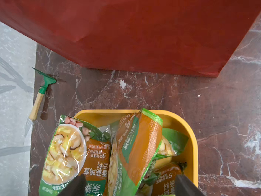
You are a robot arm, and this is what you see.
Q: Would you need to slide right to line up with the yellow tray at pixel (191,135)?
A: yes
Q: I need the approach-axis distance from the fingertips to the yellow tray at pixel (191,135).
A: ~70 mm
